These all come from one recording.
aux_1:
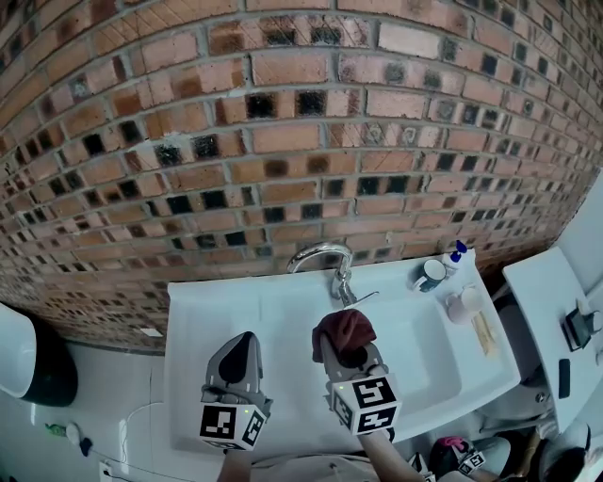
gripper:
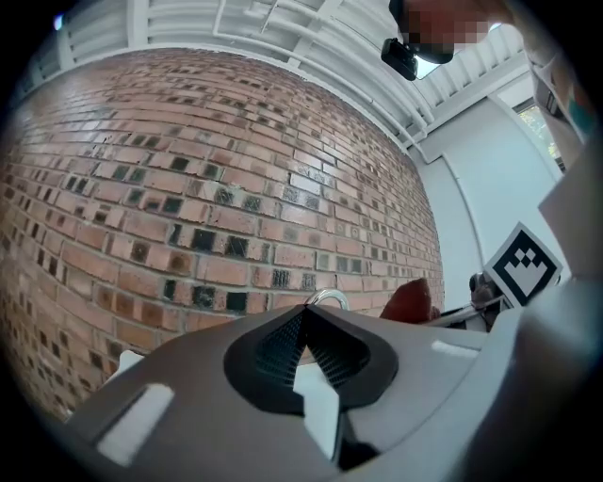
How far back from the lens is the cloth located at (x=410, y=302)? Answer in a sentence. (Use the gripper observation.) By my estimate, the cloth located at (x=410, y=302) is 14.6 cm from the camera.
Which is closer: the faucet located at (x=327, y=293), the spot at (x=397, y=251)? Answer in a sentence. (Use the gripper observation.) Of the faucet located at (x=327, y=293) and the spot at (x=397, y=251), the one in front from the camera's view is the faucet located at (x=327, y=293).
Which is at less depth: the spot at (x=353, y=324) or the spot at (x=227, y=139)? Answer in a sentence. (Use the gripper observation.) The spot at (x=353, y=324) and the spot at (x=227, y=139) differ in depth, and the closer of them is the spot at (x=353, y=324).
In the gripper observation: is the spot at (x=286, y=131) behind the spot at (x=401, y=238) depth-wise no
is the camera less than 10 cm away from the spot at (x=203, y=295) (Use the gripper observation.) no
